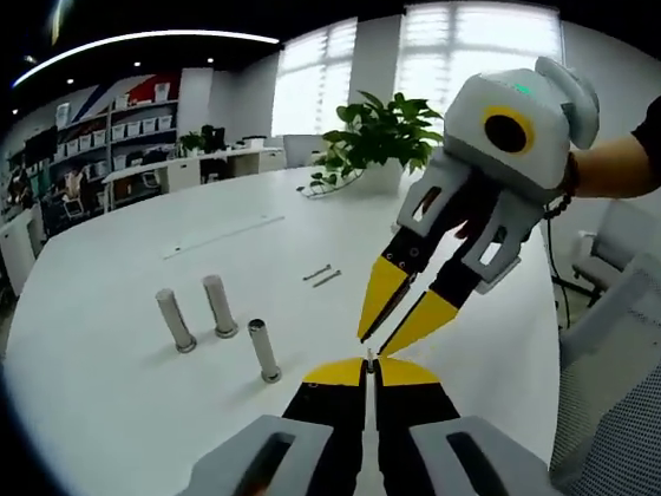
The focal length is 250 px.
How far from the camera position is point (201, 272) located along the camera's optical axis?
34.6 cm

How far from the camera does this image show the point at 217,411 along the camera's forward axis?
6.17 inches

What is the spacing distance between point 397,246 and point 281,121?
4577 mm

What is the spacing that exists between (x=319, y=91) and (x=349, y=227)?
357.3 centimetres

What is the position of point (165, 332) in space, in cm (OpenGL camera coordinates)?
(-19.2, -9.4, -22.8)

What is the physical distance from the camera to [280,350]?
22.7cm

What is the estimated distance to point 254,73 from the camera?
13.932 ft

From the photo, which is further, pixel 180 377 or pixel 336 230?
pixel 336 230

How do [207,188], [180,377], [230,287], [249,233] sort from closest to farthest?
[180,377] < [230,287] < [249,233] < [207,188]

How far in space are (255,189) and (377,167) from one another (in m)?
0.423

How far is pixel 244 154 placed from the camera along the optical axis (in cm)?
335.3

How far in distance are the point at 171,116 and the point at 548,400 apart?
5680 millimetres

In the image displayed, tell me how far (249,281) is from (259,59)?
570.0 centimetres

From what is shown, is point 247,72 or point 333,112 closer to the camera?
point 333,112

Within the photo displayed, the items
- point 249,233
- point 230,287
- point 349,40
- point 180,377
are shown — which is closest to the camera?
point 180,377

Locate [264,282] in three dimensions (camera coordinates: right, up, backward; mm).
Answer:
(-90, -47, -331)

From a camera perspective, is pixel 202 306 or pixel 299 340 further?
pixel 202 306

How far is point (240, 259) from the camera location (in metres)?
0.389

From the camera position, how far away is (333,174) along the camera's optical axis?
0.715 meters

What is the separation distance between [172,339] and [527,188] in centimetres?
33.6

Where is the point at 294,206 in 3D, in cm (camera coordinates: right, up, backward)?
(-9.7, 11.1, -65.7)

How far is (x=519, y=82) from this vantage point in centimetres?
7.2

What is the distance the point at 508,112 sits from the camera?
0.078m
